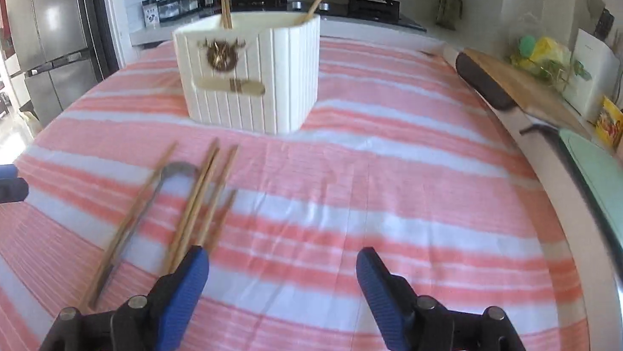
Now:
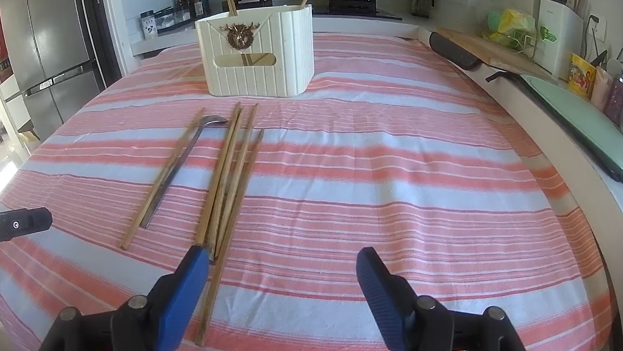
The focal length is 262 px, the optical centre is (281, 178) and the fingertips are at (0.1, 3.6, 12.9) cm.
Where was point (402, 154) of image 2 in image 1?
[404, 251]
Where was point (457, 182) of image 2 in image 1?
[464, 297]
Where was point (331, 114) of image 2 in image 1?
[327, 172]
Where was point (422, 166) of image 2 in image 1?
[426, 272]
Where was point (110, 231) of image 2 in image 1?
[60, 301]
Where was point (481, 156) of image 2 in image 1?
[499, 249]
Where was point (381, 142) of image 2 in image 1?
[382, 227]
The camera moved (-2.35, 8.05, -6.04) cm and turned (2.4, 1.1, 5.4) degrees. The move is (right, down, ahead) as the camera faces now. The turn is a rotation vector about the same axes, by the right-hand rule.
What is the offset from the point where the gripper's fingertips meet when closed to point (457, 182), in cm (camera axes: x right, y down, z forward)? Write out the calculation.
Match in image 1: (464, 297)
Lens distortion: too large to triangulate
Estimated depth ≈ 21.0 cm
Right of the camera ≈ 16.9 cm
Down from the camera ≈ 0.3 cm
Offset = (right, down, depth) - fingertips = (16.9, 0.3, 21.0) - (0.1, 3.6, 12.9) = (16.8, -3.3, 8.1) cm
If I closed now, would that point be between the fingertips? no
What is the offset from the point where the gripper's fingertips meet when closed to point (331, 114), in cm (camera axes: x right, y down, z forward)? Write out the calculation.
Match in image 1: (327, 172)
Lens distortion: small
With the camera's turn undone = (327, 172) rotated by (-2.4, -1.1, -5.4) degrees = (322, 179)
Disparity in y = 179 - 114 = 65 px
Pixels from centre = 179 - 178 = 1 px
Depth = (focal length × move down - pixels from centre × move ahead) / disparity = (262 × 8.05 - 1 × (-6.04)) / 65 = (2109.1 - (-6.04)) / 65 = 2115.14 / 65 = 32.5 cm
Right of the camera ≈ 6.5 cm
Down from the camera ≈ -8.2 cm
Offset = (right, down, depth) - fingertips = (6.5, -8.2, 32.5) - (0.1, 3.6, 12.9) = (6.4, -11.8, 19.6) cm
If I closed now, would that point be between the fingertips? no
